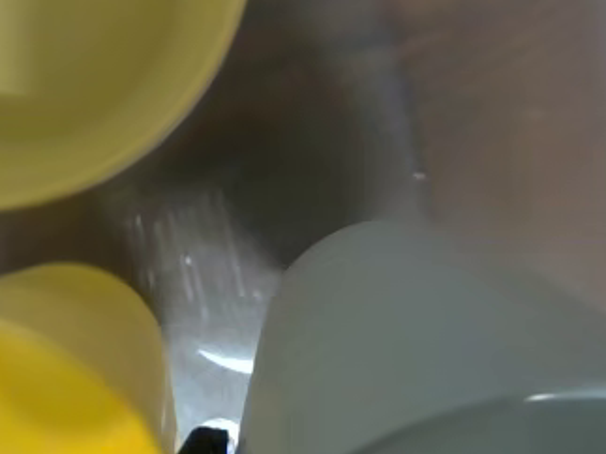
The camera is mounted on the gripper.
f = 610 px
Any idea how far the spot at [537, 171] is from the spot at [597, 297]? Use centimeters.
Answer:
4.5
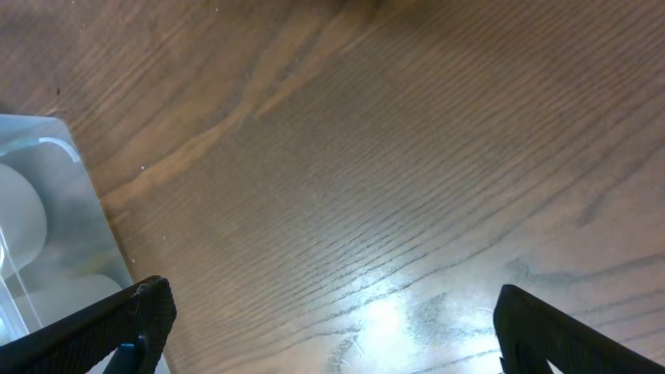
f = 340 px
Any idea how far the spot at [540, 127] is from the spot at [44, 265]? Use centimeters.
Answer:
37.7
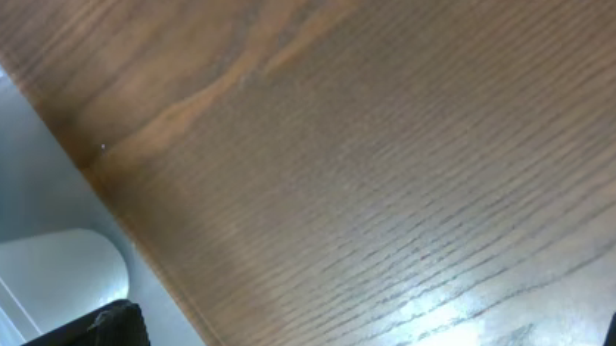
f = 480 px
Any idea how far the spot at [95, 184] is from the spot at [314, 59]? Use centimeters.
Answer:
15.3
